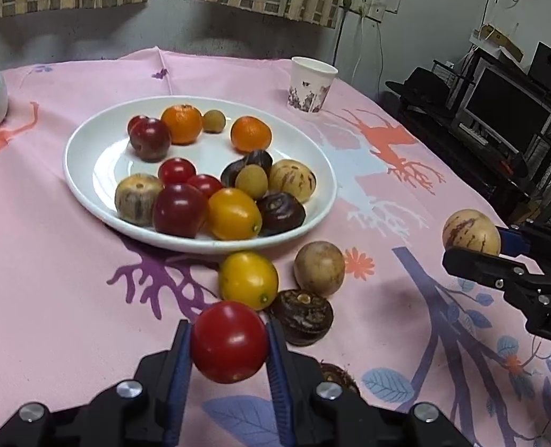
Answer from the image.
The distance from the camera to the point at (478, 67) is 127.9 centimetres.
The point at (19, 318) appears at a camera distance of 15.3 centimetres.
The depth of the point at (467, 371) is 22.4 centimetres.
